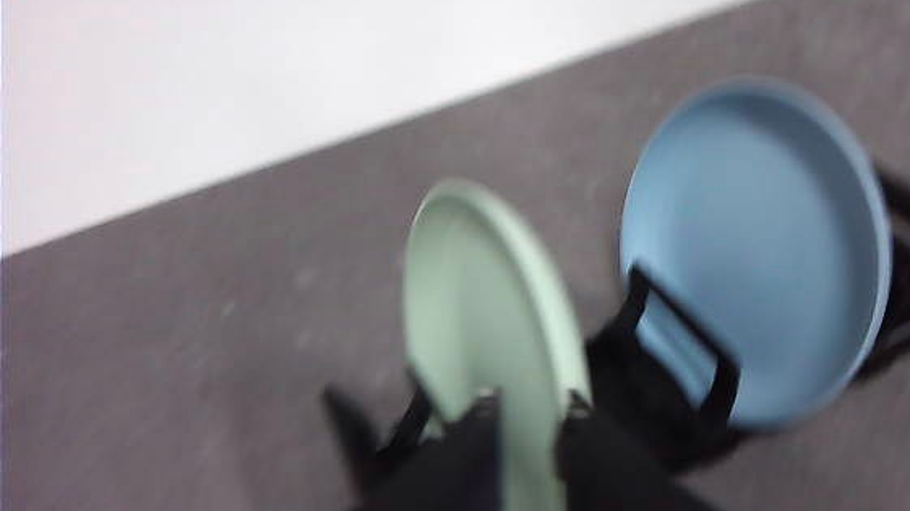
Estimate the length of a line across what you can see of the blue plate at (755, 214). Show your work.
Real span ≈ 19.6 cm
Edges: (673, 112), (856, 367)
Apparent span = √((856 − 673)² + (367 − 112)²) = 314 px
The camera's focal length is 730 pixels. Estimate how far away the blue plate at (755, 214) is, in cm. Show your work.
Depth = focal length × real span ÷ apparent span = 730 × 19.6 ÷ 314 = 45.6 cm
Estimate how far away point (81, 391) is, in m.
0.566
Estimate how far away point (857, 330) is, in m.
0.396
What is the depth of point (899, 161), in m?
0.642
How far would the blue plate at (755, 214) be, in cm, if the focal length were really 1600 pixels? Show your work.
Depth = focal length × real span ÷ apparent span = 1600 × 19.6 ÷ 314 = 99.9 cm
